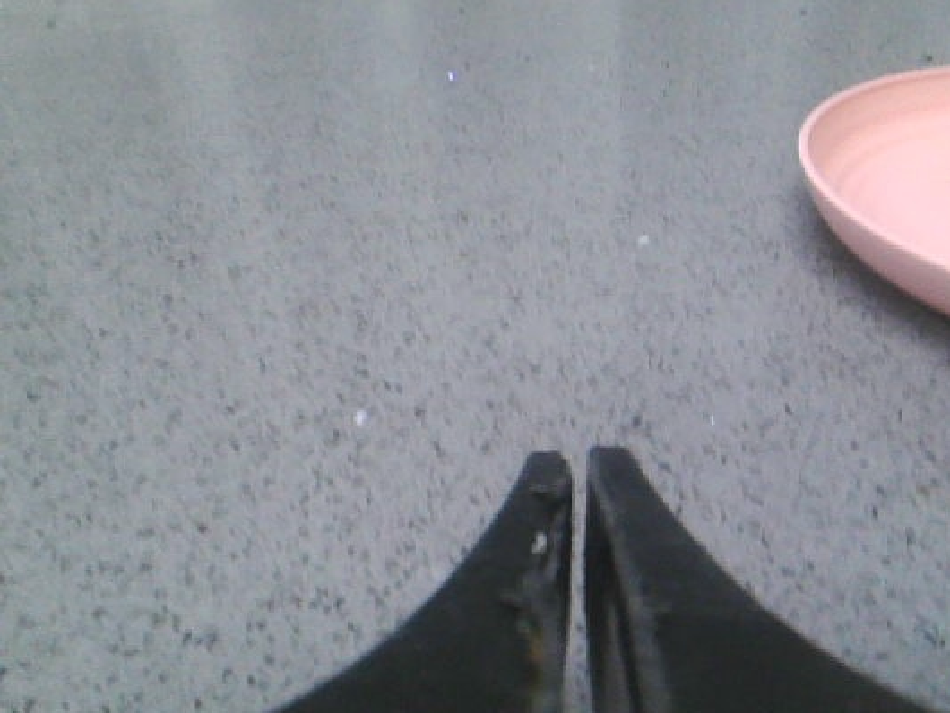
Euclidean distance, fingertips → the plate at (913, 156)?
My estimate: 280 millimetres.

